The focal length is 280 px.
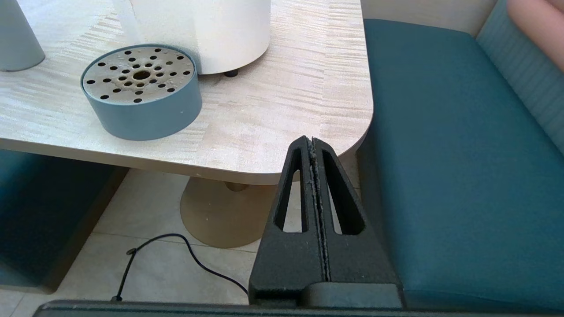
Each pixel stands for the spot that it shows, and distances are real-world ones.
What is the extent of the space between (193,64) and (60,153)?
0.577 ft

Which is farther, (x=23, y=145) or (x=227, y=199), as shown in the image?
(x=227, y=199)

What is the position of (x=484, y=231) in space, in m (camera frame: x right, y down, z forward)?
(0.432, 0.154, 0.603)

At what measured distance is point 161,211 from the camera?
106.1 centimetres

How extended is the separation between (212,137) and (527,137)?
0.926 m

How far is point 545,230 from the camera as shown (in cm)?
61.5

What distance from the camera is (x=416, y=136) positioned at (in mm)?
785

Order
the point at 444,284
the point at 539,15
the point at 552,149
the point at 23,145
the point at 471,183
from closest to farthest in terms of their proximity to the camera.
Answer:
the point at 23,145, the point at 444,284, the point at 471,183, the point at 552,149, the point at 539,15

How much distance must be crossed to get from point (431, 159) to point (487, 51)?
749 mm

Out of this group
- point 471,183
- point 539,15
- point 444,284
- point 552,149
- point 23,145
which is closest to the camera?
point 23,145

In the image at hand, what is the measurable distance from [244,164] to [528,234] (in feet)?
2.187

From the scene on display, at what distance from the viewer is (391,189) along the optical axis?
27.06 inches

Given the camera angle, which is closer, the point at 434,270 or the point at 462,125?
the point at 434,270

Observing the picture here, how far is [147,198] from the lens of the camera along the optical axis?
1.095 m

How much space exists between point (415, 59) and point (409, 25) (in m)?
0.300

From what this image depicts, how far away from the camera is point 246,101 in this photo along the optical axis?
368 millimetres

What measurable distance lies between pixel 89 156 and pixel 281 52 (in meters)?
0.305

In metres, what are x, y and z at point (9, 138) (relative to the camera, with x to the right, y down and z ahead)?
(-0.298, -0.024, 0.305)

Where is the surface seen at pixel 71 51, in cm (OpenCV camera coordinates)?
(-32.1, -16.5, 42.4)

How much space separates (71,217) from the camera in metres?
0.865

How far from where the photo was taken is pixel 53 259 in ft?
2.700

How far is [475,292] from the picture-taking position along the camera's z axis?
0.534 m
